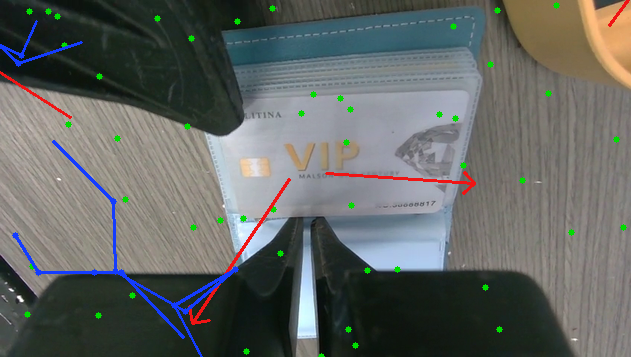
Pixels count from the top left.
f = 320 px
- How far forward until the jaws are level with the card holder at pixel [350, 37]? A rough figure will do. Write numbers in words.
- three centimetres
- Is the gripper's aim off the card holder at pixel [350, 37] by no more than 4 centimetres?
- no
